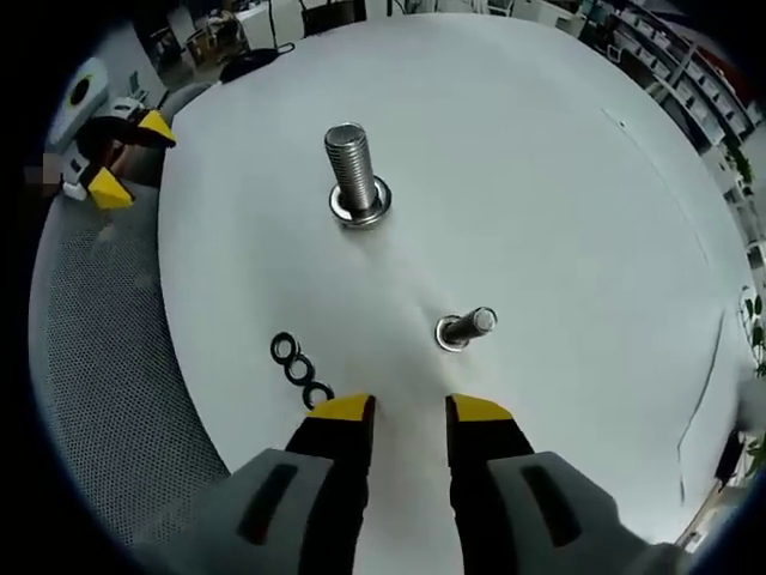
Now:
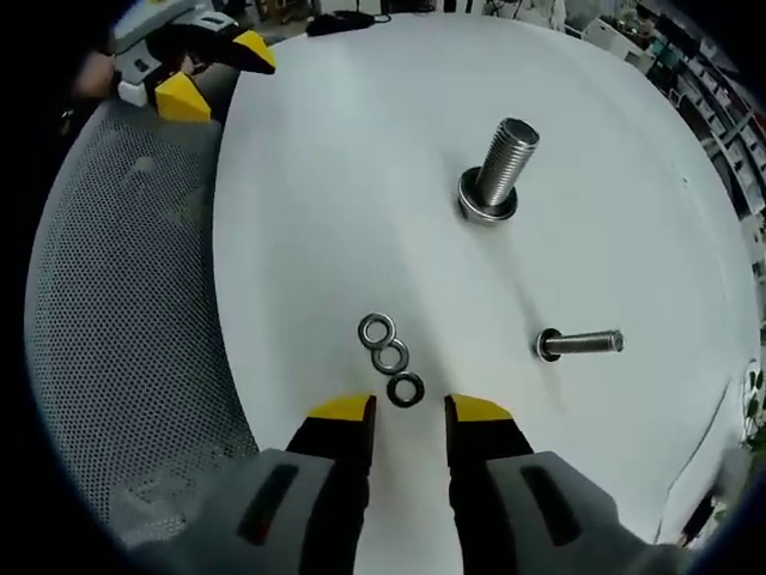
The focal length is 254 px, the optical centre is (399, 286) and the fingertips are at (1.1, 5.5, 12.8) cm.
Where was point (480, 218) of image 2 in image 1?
[356, 224]
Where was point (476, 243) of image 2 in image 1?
[359, 248]
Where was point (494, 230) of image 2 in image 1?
[377, 230]
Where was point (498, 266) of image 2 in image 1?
[382, 264]
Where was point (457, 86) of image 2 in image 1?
[347, 99]
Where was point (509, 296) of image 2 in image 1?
[397, 291]
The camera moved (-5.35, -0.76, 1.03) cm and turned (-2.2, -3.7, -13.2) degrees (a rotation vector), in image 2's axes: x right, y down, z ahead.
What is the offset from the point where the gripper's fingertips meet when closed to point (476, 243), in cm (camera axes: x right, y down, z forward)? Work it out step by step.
Match in image 1: (359, 248)
Lens distortion: small
Corrected for the turn = (359, 248) rotated by (2.2, 3.7, 13.2) degrees = (386, 232)
Shift in x = 386 − 476 = -90 px
Pixels from centre = 386 − 399 = -13 px
Depth = (focal length × move right − pixels from centre × move ahead) / shift = (254 × (-5.35) − (-13) × 1.03) / (-90) = (-1358.9 − (-13.39)) / (-90) = -1345.51 / (-90) = 15.0 cm
Right of the camera ≈ 4.8 cm
Down from the camera ≈ -2.6 cm
From the fingertips = (right, down, depth) − fingertips = (4.8, -2.6, 15.0) − (1.1, 5.5, 12.8) = (3.7, -8.1, 2.2) cm
Would the fingertips close on that exact spot? no
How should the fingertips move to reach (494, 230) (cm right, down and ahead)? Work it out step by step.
Match in image 1: (377, 230)
Lens distortion: too large to triangulate
Estimated depth ≈ 14.4 cm
Right of the camera ≈ 5.8 cm
Down from the camera ≈ -3.4 cm
From the fingertips = (right, down, depth) − fingertips = (5.8, -3.4, 14.4) − (1.1, 5.5, 12.8) = (4.7, -8.9, 1.6) cm
Would the fingertips close on that exact spot? no
